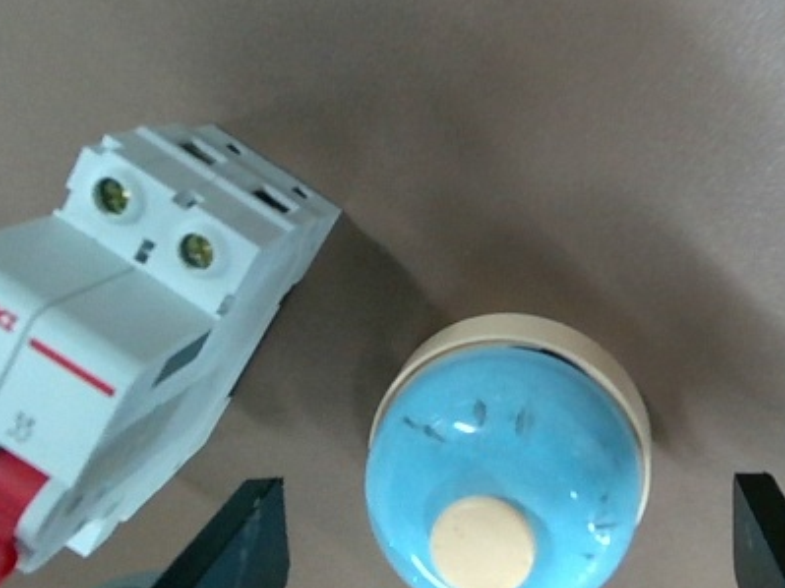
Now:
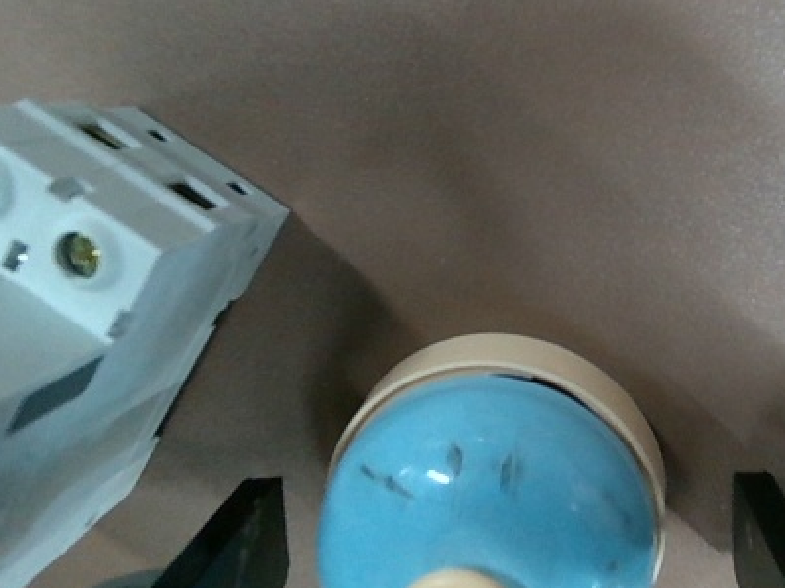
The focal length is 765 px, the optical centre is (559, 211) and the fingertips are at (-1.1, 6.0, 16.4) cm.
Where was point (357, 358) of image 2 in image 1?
[395, 331]
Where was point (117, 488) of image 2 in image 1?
[197, 440]
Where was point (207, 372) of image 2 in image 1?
[271, 344]
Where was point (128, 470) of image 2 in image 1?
[206, 426]
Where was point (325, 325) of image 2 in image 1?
[369, 304]
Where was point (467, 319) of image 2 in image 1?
[488, 299]
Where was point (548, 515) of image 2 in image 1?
[554, 457]
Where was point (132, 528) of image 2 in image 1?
[204, 474]
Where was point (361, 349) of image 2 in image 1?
[398, 323]
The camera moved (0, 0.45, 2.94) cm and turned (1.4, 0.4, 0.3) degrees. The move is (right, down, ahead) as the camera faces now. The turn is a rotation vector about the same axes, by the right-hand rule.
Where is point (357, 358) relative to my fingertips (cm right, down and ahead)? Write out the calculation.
Match in image 1: (395, 331)
Lens distortion: small
Without the rotation = (395, 331) rotated by (-1.4, -0.4, -0.3) degrees = (389, 351)
Parallax in x = 389 - 357 = 32 px
Pixels from centre = 389 - 559 = -170 px
Depth = (focal length × move right - pixels from centre × move ahead) / parallax = (765 × 0 - (-170) × 2.94) / 32 = (0 - (-499.8)) / 32 = 499.8 / 32 = 15.6 cm
Right of the camera = (x - centre x) × depth / focal length = (357 - 559) × 15.6 / 765 = -4.1 cm
Down from the camera = (y - centre y) × depth / focal length = (358 - 211) × 15.6 / 765 = 3.0 cm
Offset = (right, down, depth) - fingertips = (-4.1, 3.0, 15.6) - (-1.1, 6.0, 16.4) = (-3.0, -3.0, -0.8) cm
Would the fingertips close on that exact spot? no
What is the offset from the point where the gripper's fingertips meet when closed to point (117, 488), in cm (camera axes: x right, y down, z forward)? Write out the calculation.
Match in image 1: (197, 440)
Lens distortion: small
Without the rotation = (197, 440) rotated by (-1.4, -0.4, -0.3) degrees = (189, 463)
Parallax in x = 189 - 117 = 72 px
Pixels from centre = 189 - 559 = -370 px
Depth = (focal length × move right - pixels from centre × move ahead) / parallax = (765 × 0 - (-370) × 2.94) / 72 = (0 - (-1087.8)) / 72 = 1087.8 / 72 = 15.1 cm
Right of the camera ≈ -8.9 cm
Down from the camera ≈ 5.6 cm
Offset = (right, down, depth) - fingertips = (-8.9, 5.6, 15.1) - (-1.1, 6.0, 16.4) = (-7.8, -0.4, -1.3) cm
Would the fingertips close on that exact spot? no
